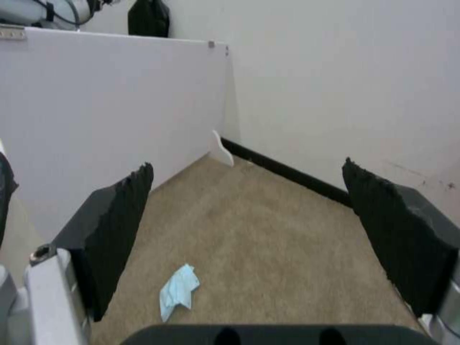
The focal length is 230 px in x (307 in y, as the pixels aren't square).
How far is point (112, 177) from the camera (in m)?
0.676
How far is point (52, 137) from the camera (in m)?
0.503
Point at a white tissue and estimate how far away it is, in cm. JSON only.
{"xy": [176, 291], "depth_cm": 55.0}
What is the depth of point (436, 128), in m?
0.842
